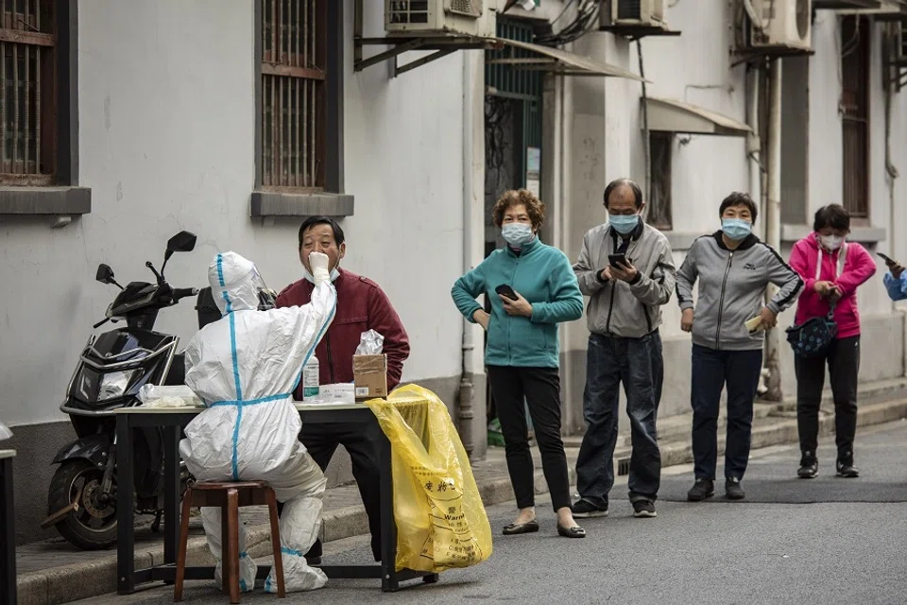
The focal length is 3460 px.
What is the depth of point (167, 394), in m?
16.17
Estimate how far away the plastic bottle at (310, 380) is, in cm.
1597.3
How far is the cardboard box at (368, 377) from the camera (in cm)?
1563.8
